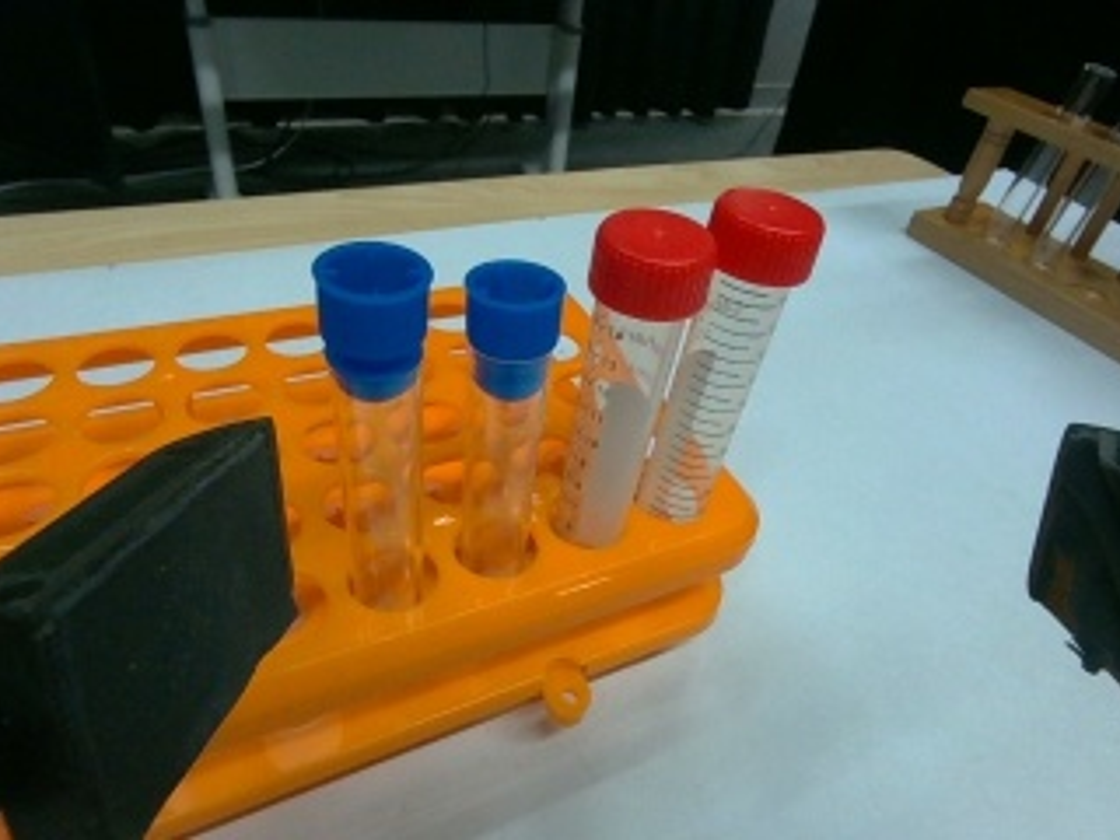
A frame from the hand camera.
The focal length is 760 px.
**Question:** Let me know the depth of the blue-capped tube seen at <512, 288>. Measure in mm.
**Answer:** 123 millimeters

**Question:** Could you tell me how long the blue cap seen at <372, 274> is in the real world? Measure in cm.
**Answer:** 2.3 centimeters

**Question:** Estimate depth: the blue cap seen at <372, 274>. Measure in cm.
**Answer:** 10.8 centimeters

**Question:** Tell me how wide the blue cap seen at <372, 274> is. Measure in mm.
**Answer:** 14 millimeters

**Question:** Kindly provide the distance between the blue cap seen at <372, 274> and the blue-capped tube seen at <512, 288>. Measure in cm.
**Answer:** 2.4 centimeters

